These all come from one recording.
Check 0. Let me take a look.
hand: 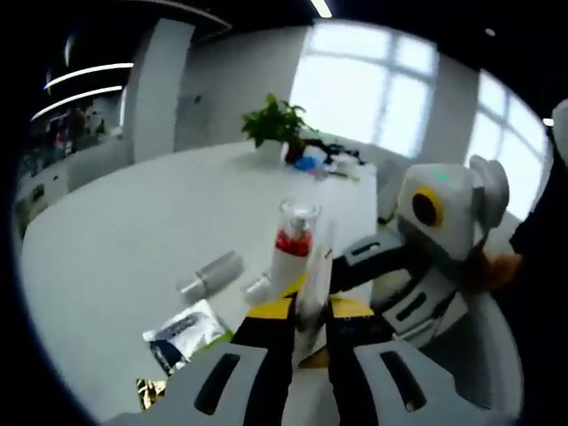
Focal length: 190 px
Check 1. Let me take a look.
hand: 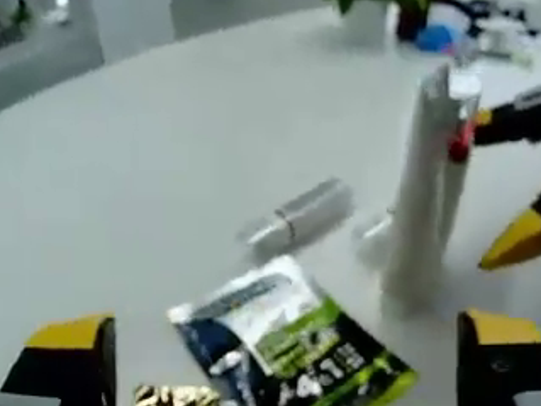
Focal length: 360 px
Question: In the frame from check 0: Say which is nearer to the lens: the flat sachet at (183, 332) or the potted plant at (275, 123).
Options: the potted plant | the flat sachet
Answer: the flat sachet

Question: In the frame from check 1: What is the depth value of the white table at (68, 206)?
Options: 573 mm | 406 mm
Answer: 406 mm

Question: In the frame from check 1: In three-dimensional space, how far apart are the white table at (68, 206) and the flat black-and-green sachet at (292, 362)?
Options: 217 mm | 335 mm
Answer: 335 mm

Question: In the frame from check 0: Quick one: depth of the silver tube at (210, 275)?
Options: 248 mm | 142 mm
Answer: 248 mm

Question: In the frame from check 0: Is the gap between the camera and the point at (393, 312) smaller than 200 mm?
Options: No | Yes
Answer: Yes

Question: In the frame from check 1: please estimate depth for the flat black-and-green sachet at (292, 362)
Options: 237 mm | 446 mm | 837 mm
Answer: 237 mm

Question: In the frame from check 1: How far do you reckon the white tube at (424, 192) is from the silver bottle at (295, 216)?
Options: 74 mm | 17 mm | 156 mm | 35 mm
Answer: 156 mm

